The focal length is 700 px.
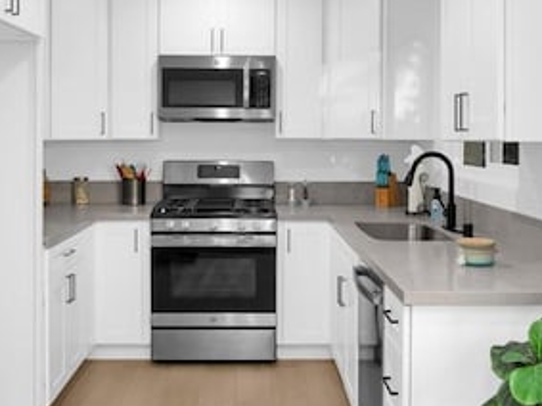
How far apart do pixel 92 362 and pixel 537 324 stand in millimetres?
3009

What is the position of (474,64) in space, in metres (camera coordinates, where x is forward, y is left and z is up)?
(2.37, -0.68, 0.47)

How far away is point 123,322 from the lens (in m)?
4.16

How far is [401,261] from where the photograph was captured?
104 inches

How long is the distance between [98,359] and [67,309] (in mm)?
741

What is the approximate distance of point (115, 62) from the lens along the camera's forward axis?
14.3 feet

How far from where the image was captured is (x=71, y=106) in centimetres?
421

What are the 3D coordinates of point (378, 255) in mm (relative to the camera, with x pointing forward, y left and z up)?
(2737, -408, -197)

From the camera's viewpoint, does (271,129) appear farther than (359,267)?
Yes

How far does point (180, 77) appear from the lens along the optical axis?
432cm

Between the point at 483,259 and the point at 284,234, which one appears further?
the point at 284,234

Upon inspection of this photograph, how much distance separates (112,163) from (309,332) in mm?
1744

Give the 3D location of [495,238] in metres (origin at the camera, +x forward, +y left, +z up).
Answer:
(3.19, -0.99, -0.15)

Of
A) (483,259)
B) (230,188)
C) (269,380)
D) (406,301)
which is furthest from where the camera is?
(230,188)

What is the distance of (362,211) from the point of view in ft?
14.5

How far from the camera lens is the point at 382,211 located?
441 cm

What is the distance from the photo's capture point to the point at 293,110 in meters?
4.44

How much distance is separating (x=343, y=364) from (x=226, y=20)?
2.21 metres

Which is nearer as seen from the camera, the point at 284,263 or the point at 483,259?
the point at 483,259

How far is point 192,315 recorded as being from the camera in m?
4.12

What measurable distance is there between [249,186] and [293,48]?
0.98 m

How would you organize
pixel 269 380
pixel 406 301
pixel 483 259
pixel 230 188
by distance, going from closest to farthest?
pixel 406 301 → pixel 483 259 → pixel 269 380 → pixel 230 188

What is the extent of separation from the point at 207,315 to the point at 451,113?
2.08 metres
